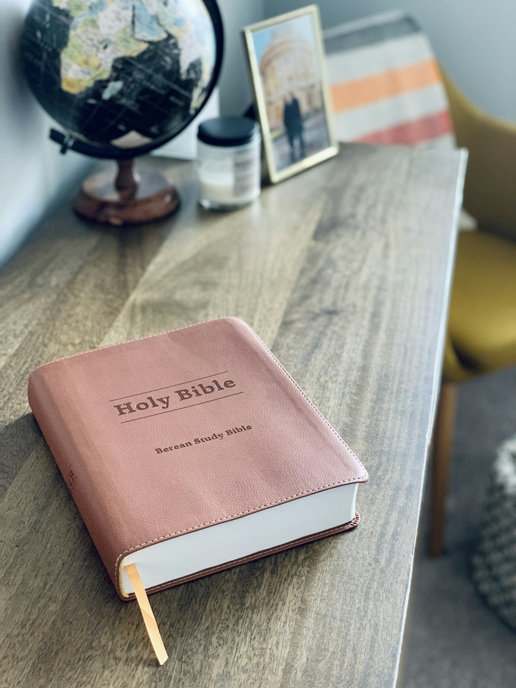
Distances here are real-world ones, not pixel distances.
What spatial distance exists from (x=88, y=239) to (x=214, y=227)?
0.54ft

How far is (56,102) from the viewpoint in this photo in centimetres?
78

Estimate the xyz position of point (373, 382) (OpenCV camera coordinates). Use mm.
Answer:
(112, 37, 669)

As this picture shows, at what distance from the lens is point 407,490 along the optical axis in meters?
0.56

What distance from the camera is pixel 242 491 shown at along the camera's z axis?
0.49 metres

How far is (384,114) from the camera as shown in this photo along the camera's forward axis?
155cm

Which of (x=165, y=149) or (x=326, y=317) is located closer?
(x=326, y=317)

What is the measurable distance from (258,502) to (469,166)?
4.01ft

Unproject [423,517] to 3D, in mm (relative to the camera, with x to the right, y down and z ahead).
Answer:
(360, 378, 1509)

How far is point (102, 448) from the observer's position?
518 mm

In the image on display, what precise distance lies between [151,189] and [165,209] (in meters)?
0.04

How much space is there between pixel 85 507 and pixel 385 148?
2.82 ft

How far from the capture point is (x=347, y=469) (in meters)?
0.51

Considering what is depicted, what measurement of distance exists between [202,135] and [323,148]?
0.26 m

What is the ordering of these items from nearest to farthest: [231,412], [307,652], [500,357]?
[307,652] → [231,412] → [500,357]

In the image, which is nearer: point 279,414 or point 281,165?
point 279,414

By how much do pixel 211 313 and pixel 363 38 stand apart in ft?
3.30

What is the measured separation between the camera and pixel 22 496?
0.55 meters

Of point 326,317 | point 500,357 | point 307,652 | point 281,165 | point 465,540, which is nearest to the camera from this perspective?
point 307,652

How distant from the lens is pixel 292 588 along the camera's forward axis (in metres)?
0.49

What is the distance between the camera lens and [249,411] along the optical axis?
555 millimetres

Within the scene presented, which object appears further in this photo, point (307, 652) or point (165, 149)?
point (165, 149)

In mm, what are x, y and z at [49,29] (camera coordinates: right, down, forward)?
(-224, -338, 745)
